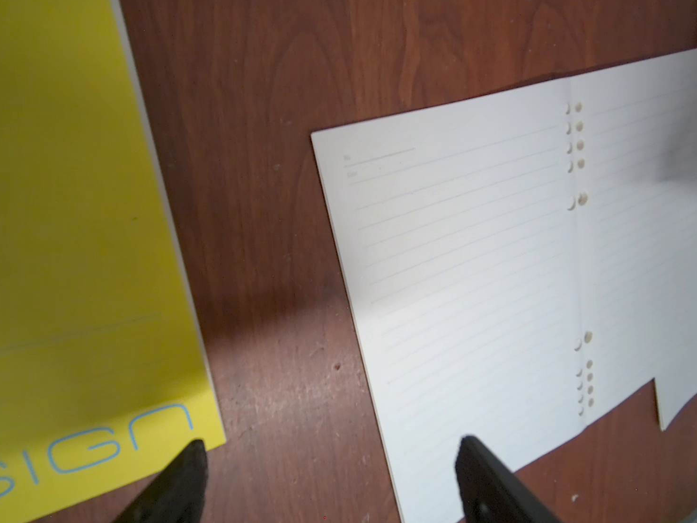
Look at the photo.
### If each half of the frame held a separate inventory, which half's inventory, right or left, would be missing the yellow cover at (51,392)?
right

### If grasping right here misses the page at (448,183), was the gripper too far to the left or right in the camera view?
left

